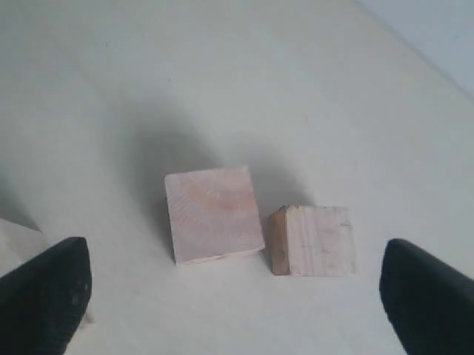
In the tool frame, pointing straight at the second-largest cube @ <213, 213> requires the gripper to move down.
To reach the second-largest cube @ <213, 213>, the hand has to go left.
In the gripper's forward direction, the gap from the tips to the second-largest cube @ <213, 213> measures 11.8 cm.
